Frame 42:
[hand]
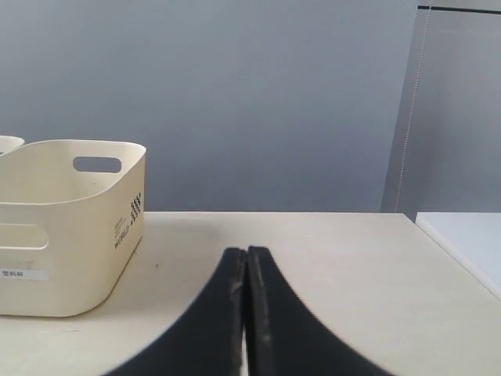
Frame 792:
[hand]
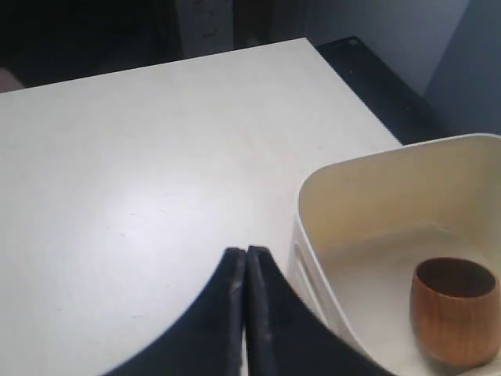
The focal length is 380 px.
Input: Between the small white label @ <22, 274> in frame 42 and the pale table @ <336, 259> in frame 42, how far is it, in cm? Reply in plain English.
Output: approx 40.3 cm
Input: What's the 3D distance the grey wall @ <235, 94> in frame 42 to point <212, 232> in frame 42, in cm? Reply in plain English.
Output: It comes to 39.7 cm.
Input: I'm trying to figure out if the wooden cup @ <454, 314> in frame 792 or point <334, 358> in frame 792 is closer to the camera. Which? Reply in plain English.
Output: Point <334, 358> in frame 792 is in front.
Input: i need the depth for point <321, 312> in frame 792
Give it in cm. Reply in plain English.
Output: Close to 28.4 cm.
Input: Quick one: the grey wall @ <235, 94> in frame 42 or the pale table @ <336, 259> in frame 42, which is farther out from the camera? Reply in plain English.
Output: I'd go with the grey wall.
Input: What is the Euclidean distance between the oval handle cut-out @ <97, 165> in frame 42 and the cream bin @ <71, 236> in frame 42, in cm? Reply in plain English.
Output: I get 52.2 cm.
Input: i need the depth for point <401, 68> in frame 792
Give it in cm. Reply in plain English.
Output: 93.9 cm or so.
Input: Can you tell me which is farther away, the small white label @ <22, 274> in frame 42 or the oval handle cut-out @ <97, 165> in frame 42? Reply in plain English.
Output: The farther one is the oval handle cut-out.
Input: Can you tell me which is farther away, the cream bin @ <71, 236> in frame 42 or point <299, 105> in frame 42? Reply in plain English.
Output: Point <299, 105> in frame 42 is farther.
